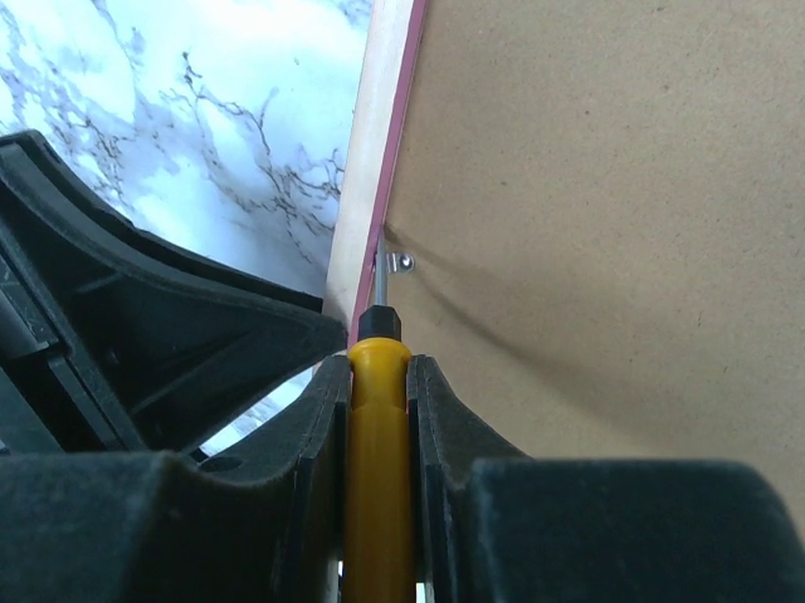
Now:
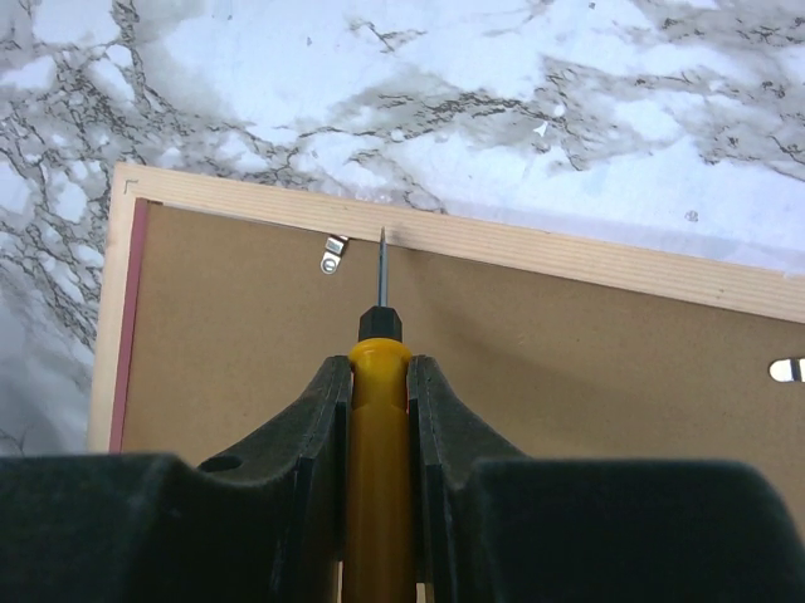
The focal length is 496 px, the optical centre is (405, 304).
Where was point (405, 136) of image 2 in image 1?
out of view
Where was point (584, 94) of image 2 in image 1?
out of view
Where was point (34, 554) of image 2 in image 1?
on the gripper
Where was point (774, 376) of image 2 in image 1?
out of view
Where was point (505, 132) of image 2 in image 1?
out of view
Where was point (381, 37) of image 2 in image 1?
out of view
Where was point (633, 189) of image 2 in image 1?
out of view
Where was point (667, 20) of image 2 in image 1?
out of view
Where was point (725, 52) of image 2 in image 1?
out of view
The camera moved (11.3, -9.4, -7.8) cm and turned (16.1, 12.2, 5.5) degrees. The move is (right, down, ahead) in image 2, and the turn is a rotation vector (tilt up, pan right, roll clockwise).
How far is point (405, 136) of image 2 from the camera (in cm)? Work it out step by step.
Match in image 1: out of view, so can't triangulate
Depth ≈ 21.0 cm
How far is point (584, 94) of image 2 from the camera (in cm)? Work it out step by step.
Match in image 1: out of view, so can't triangulate
Depth ≈ 19.0 cm
